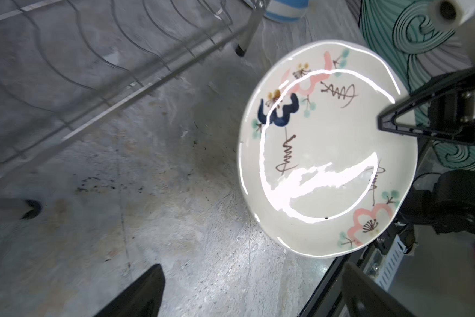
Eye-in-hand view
My hand camera: how far up or down to the dish rack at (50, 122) from my aim?
(a) down 4.2 cm (b) up 4.2 cm

b

How far does the arm still need to advance before the fingertips are even with the dish rack?
(a) 12.1 cm (b) 21.4 cm

a

Can you confirm the jaws are lined up with the cream plate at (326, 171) to within 5 cm?
(a) Yes (b) No

b

Tell me whether the dish rack is left or right of the end effector.
(a) right (b) left

b

Compute the distance along the gripper's forward axis from the finger tips to the cream plate.
(a) 23.1 cm (b) 5.0 cm (c) 10.8 cm (d) 2.4 cm

c

